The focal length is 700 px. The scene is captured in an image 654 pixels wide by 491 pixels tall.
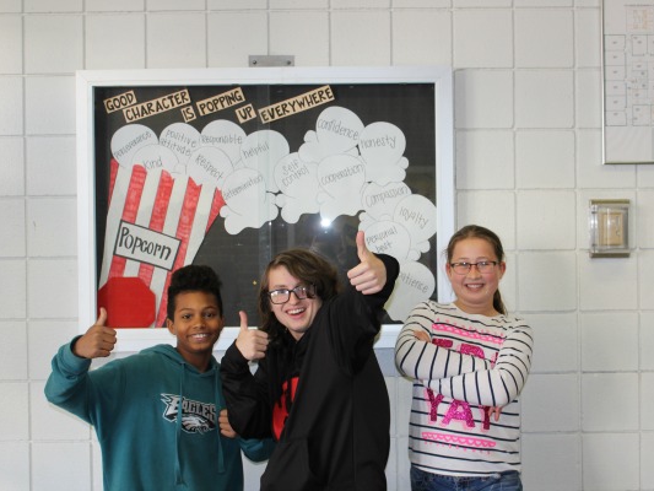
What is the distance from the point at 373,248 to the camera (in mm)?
2027

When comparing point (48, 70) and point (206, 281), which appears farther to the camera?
point (48, 70)

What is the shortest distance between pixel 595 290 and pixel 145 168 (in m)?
1.36

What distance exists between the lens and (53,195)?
2.06m

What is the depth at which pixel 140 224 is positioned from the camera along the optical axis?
2.04 metres

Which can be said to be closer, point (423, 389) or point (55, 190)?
point (423, 389)

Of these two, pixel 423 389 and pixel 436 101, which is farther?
pixel 436 101

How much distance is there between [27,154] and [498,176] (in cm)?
138

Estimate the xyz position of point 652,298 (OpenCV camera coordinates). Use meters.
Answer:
(0.95, 0.16, 2.03)

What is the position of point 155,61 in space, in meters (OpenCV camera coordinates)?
(-0.50, -0.54, 2.06)

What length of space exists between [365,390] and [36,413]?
3.83 ft

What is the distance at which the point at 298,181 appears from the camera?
203cm

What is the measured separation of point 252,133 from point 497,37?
0.77 m

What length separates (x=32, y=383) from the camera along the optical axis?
206cm

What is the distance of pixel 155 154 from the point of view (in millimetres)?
2052

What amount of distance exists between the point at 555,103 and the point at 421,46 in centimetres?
43

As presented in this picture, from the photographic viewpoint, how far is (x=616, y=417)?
6.64 feet

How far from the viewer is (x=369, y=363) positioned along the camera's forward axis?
1408mm

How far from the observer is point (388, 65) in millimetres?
2035

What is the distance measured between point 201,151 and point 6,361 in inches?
32.9

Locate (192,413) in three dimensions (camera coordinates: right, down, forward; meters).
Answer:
(-0.31, 0.39, 1.62)
